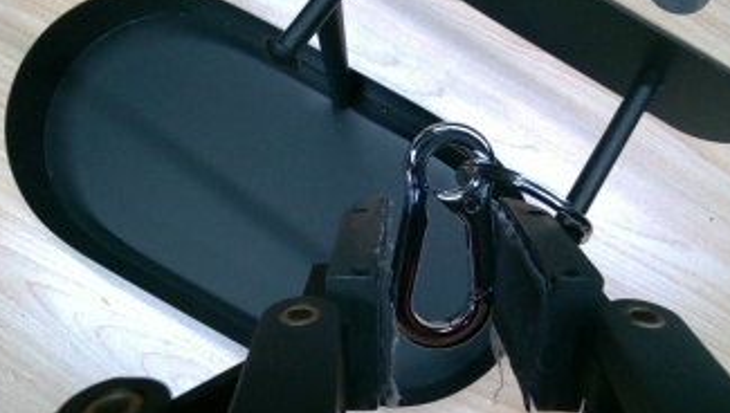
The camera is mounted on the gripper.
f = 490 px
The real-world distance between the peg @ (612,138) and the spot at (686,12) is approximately twenty-eight centimetres.
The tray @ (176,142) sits twenty-nine centimetres from the camera.
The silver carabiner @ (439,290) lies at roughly twenty-eight centimetres from the camera.
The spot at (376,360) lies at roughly eight centimetres from the camera.
